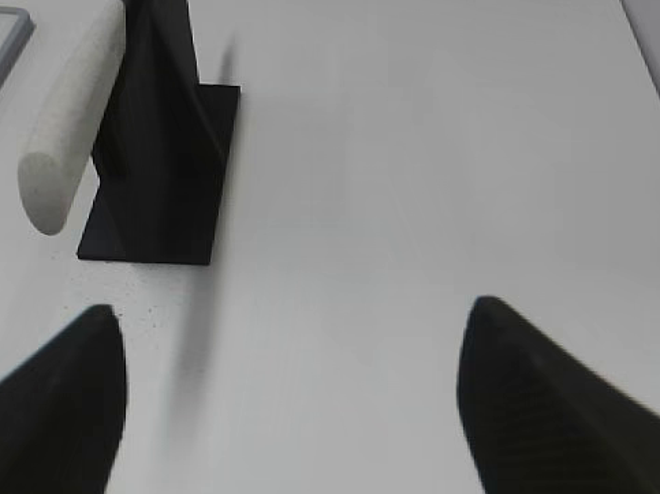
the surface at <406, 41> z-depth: 20.6 inches.
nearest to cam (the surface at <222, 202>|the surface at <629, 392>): The surface at <629, 392>.
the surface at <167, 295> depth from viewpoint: 15.0 inches.
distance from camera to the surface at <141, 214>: 14.0 inches.
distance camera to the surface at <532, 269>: 15.8 inches.
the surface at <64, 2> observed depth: 21.2 inches.
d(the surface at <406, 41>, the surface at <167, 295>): 11.1 inches.
